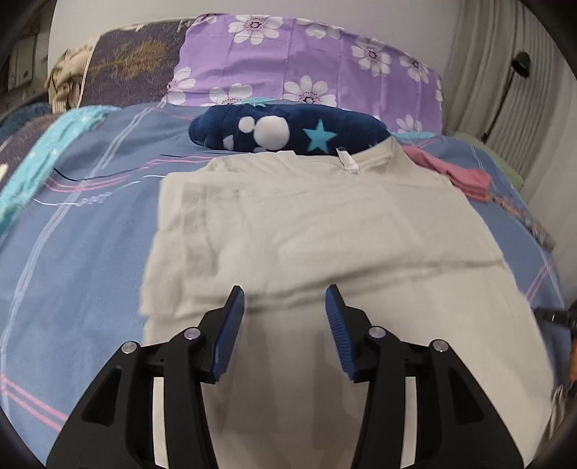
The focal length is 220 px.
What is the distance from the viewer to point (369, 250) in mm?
187

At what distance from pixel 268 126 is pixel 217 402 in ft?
1.166

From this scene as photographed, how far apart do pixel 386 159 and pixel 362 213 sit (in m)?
0.141

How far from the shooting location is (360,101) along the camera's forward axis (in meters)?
0.856

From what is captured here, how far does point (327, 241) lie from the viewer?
188mm

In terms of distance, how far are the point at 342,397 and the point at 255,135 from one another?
0.360m

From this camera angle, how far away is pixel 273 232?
7.35 inches

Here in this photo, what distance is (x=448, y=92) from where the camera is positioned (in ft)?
3.353

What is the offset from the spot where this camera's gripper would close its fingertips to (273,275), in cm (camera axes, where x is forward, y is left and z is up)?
(2.4, 0.9, 0.6)

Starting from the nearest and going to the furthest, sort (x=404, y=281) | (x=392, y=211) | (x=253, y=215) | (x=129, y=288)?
(x=129, y=288)
(x=404, y=281)
(x=253, y=215)
(x=392, y=211)

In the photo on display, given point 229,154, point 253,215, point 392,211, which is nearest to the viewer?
point 253,215

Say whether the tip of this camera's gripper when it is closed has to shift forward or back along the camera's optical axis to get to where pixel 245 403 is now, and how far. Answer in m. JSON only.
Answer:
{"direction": "back", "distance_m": 0.040}

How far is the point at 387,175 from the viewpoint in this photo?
302mm

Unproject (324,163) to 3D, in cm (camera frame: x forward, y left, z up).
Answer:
(29.8, -5.2, 10.0)

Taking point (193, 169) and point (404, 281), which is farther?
point (193, 169)

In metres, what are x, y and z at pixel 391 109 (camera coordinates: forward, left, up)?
(0.901, -0.528, 0.633)

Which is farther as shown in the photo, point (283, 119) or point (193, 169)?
point (283, 119)

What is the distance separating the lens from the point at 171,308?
0.122 m

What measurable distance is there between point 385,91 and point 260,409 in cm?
123.8

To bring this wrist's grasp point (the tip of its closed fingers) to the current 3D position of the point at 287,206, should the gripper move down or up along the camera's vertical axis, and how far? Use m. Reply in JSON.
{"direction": "up", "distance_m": 0.063}

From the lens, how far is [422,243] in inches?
8.17

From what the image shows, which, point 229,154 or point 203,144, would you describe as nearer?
point 229,154

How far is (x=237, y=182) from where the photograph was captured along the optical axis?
229 millimetres

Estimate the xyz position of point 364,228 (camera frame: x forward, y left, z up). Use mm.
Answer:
(208, -76, 6)

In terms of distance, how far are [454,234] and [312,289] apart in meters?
0.225

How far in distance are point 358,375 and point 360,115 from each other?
1.224 ft

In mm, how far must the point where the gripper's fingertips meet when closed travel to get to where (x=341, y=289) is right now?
46
